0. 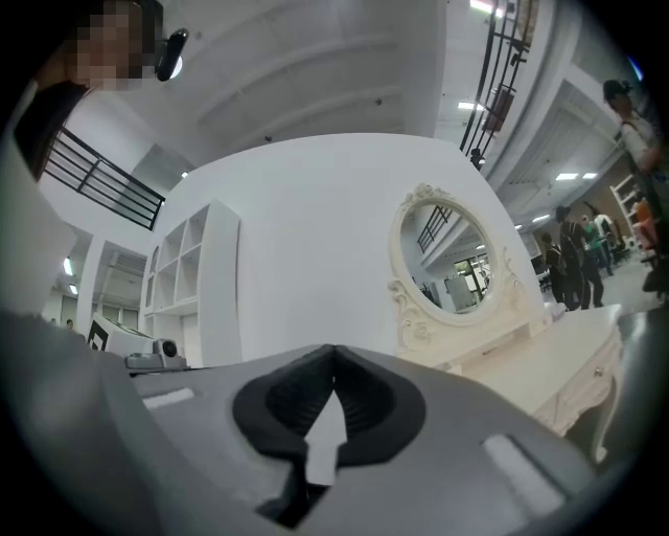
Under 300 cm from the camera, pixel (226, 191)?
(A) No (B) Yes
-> (B) Yes
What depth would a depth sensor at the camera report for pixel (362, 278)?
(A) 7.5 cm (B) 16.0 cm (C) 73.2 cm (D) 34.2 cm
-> (C) 73.2 cm
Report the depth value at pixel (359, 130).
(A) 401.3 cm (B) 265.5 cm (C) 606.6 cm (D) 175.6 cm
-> (A) 401.3 cm
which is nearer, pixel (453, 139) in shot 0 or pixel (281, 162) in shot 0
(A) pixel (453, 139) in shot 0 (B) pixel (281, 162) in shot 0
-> (B) pixel (281, 162) in shot 0
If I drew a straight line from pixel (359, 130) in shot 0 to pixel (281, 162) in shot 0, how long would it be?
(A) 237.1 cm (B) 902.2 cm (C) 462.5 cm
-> (C) 462.5 cm
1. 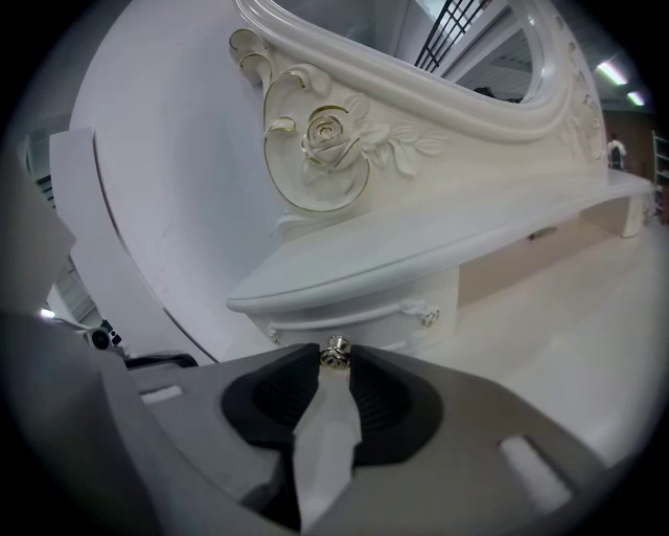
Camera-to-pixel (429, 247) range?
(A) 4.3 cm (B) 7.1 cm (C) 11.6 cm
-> (B) 7.1 cm
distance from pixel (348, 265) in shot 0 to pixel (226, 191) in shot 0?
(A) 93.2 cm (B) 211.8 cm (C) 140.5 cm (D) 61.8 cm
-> (C) 140.5 cm
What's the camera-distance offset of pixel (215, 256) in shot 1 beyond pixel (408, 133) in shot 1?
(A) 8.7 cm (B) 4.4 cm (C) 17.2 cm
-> (C) 17.2 cm
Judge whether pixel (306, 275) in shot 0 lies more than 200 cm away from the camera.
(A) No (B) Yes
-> (A) No
